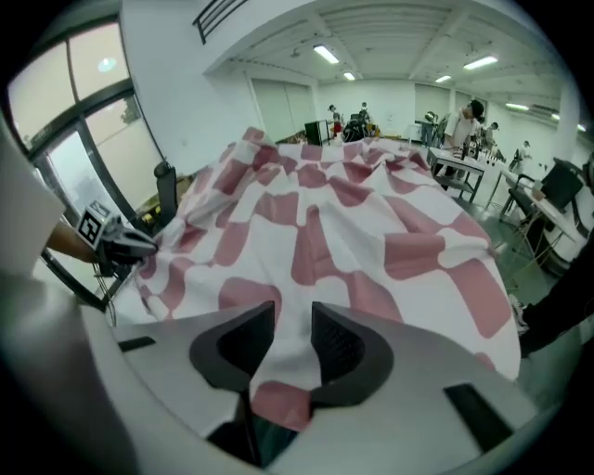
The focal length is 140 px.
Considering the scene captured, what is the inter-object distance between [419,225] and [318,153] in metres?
0.363

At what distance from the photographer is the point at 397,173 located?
0.256m

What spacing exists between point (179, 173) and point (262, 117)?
2.524 metres

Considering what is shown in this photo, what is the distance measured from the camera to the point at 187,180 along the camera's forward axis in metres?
1.749

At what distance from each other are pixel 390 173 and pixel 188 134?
2.992 meters

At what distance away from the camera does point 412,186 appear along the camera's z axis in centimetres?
21.3

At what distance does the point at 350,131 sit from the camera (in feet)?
4.736

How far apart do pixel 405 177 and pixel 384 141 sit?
0.766 ft

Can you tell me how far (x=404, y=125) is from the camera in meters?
4.002

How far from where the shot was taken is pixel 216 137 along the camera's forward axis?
85.72 inches

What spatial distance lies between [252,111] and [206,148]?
1.589m

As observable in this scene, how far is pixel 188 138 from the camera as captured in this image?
5.827 ft

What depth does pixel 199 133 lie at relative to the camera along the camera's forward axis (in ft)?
6.160

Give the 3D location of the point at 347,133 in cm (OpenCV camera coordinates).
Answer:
(66.6, -131.1, 149.5)

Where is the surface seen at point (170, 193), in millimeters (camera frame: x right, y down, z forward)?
(-1341, -453, 1173)

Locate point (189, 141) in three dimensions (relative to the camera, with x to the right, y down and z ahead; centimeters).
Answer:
(-182.5, -163.1, 180.6)

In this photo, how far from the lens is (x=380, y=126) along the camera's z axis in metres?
4.447

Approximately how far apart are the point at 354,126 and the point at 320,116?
537.6 cm
